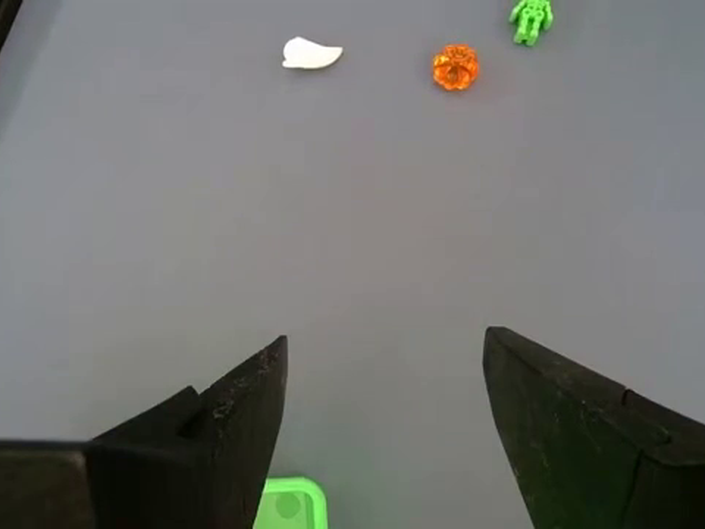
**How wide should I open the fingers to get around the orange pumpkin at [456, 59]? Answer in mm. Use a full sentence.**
The orange pumpkin at [456, 59] is roughly 23 millimetres across.

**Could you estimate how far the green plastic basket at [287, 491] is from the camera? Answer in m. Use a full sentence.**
The camera is separated from the green plastic basket at [287, 491] by 0.171 metres.

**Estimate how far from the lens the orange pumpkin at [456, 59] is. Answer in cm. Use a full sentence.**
In this image, the depth of the orange pumpkin at [456, 59] is roughly 24.9 centimetres.

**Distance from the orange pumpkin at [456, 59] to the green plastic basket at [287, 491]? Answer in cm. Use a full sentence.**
The green plastic basket at [287, 491] and the orange pumpkin at [456, 59] sit about 22.1 centimetres from each other.

